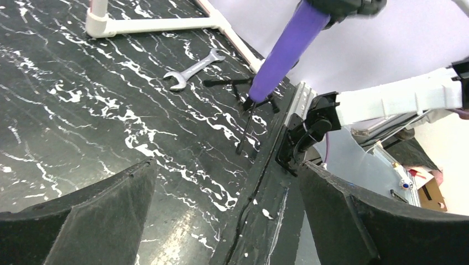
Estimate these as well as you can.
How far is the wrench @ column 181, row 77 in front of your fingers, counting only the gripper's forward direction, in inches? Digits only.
13.4
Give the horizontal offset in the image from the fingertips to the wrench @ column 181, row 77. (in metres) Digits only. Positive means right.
-0.102
